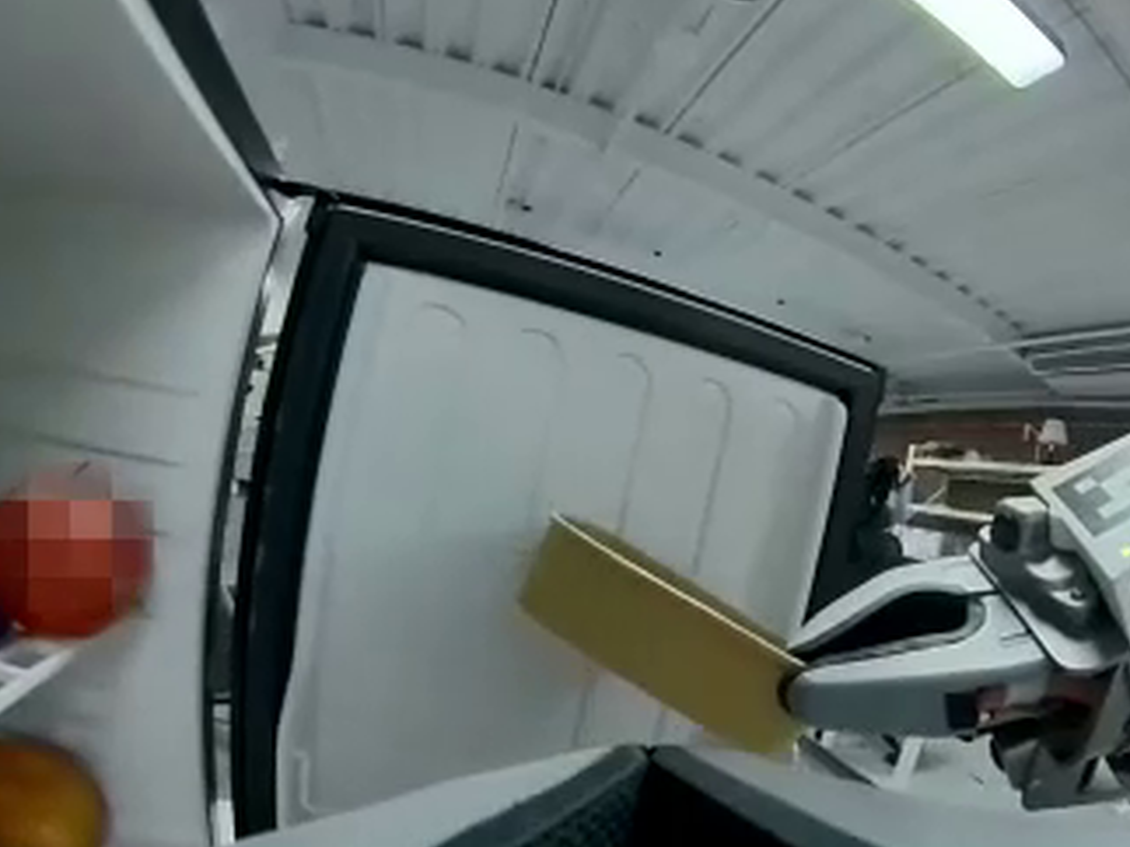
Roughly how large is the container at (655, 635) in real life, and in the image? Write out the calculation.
Physical span ≈ 12.4 cm
Edges: (534, 559), (781, 705)
Apparent span = sqrt((781 - 534)^2 + (705 - 559)^2) = 287 px
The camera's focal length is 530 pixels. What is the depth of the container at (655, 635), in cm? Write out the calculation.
Depth = focal length * physical span / apparent span = 530 * 12.4 / 287 = 22.9 cm
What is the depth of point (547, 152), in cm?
272.9
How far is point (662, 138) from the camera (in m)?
2.44
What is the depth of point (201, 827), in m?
0.25
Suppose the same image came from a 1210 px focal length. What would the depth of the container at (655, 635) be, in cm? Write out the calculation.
Depth = focal length * physical span / apparent span = 1210 * 12.4 / 287 = 52.3 cm
